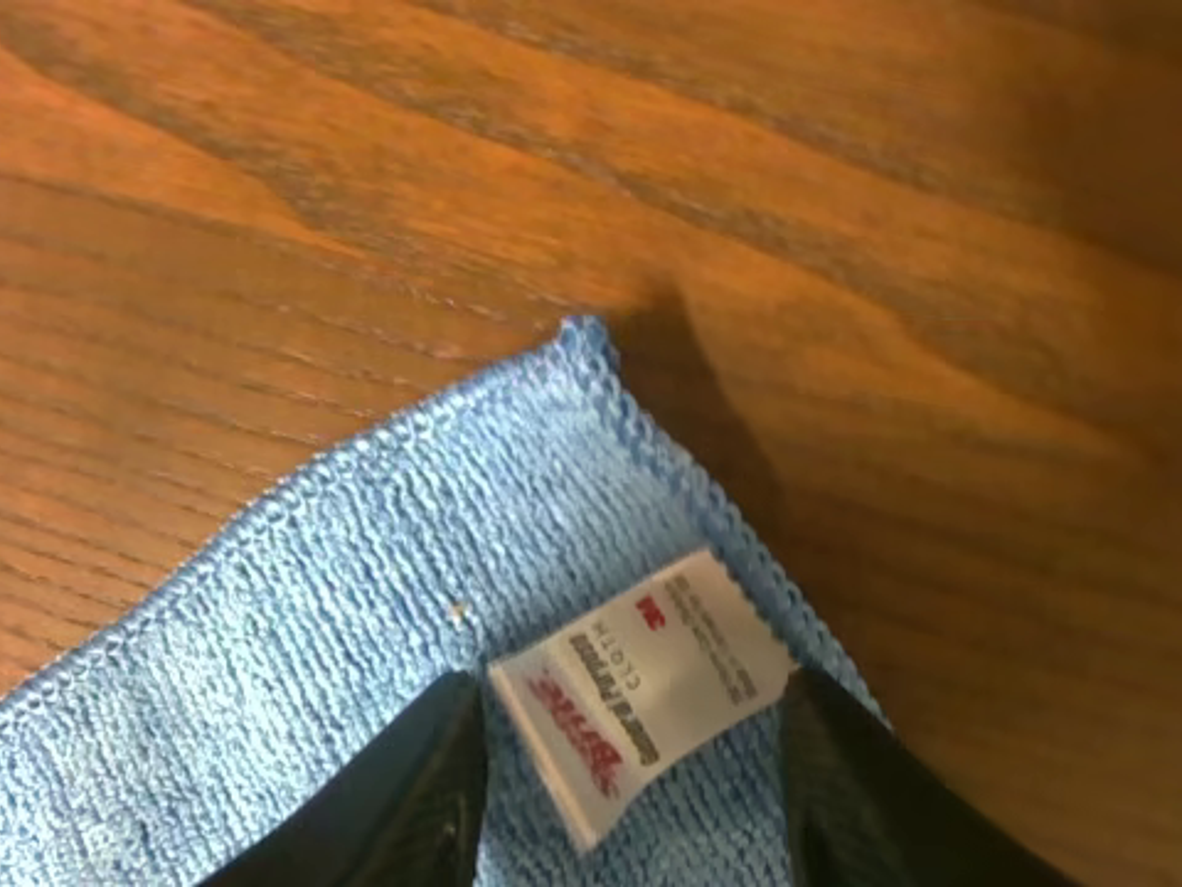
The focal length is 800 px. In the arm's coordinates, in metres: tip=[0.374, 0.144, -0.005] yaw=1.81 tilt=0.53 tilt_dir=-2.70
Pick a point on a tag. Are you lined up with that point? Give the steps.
Tag: pixel (666, 666)
Where the gripper would land: (621, 733)
Gap right in the image ≈ 0.006 m
Gap up in the image ≈ 0.010 m
Image right, in the arm's axes = (cos(yaw), sin(yaw)) = (cos(1.81), sin(1.81)) = (-0.237, 0.972)
Image up, in the arm's axes = (-sin(yaw), cos(yaw)) = (-0.972, -0.237)
Move = gap right · image right + gap up · image up = 0.006 · (-0.237, 0.972) + 0.010 · (-0.972, -0.237) = (-0.011, 0.003) m
Goal = tip + move = (0.374, 0.144) + (-0.011, 0.003) = (0.363, 0.147) m
Distance to move = √((-0.011)² + 0.003²) = 0.011 m
Lined up (within 0.02 m)? 0.011 < 0.02, so yes
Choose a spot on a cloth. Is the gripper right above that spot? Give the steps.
Cloth: pixel (474, 521)
Where the gripper would land: (621, 733)
Gap right in the image ≈ -0.017 m
Gap up in the image ≈ 0.025 m
Image right, in the arm's axes = (cos(yaw), sin(yaw)) = (cos(1.81), sin(1.81)) = (-0.237, 0.972)
Image up, in the arm's axes = (-sin(yaw), cos(yaw)) = (-0.972, -0.237)
Move = gap right · image right + gap up · image up = -0.017 · (-0.237, 0.972) + 0.025 · (-0.972, -0.237) = (-0.020, -0.022) m
Goal = tip + move = (0.374, 0.144) + (-0.020, -0.022) = (0.354, 0.122) m
Distance to move = √((-0.020)² + (-0.022)²) = 0.030 m
Lined up (within 0.02 m)? 0.030 ≥ 0.02, so no
